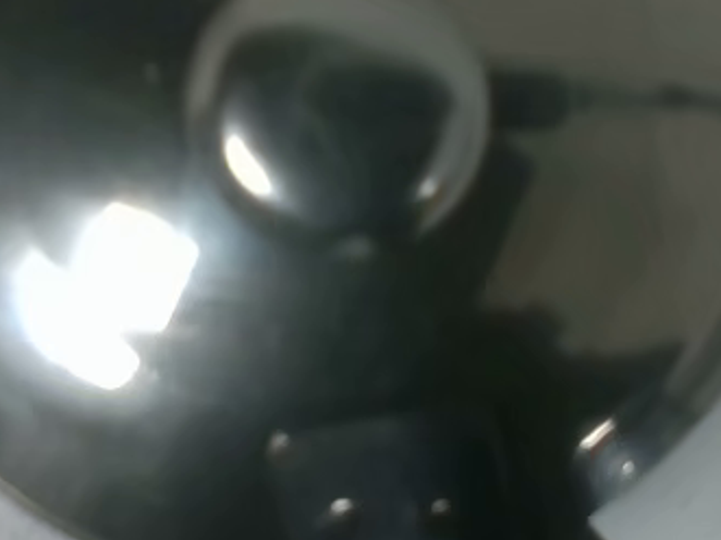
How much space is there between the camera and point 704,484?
7.48 inches

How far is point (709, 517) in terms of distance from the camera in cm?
19.1

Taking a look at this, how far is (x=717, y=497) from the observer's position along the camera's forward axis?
19.0 cm

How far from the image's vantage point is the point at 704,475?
0.622 feet

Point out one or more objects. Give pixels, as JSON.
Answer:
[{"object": "knob", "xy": [336, 131]}]

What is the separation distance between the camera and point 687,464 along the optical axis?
190mm
